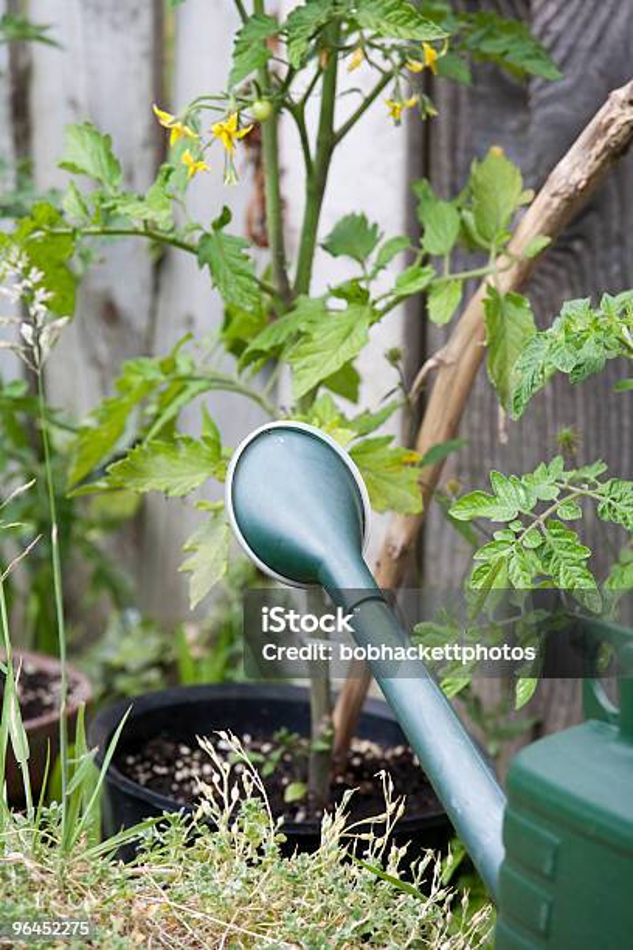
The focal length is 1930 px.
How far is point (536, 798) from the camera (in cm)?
105.9
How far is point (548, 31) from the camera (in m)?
1.672
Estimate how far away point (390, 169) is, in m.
1.796
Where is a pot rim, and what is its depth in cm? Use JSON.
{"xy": [222, 689], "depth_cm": 172.7}
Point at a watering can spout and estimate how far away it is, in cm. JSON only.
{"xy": [325, 548], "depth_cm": 120.0}
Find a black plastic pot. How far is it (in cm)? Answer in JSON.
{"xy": [238, 721], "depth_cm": 171.1}
